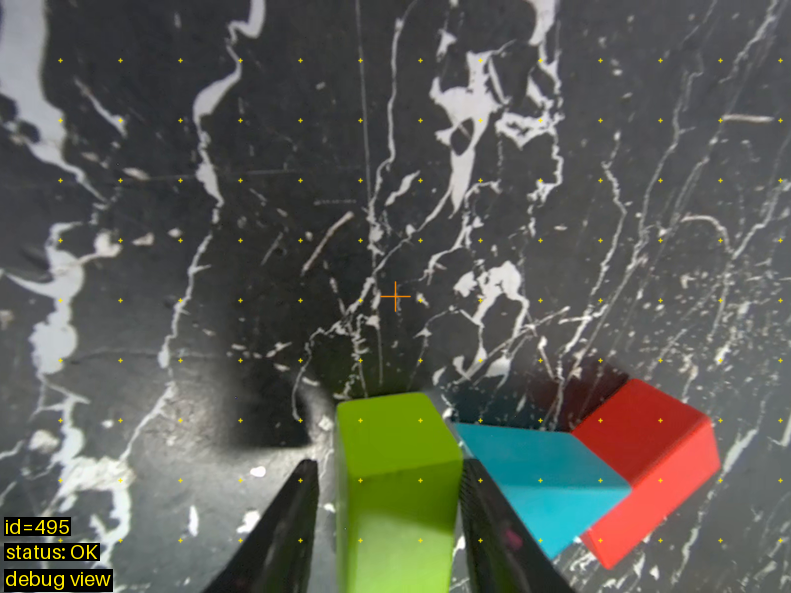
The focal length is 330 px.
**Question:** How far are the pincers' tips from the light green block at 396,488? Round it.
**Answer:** 2 cm

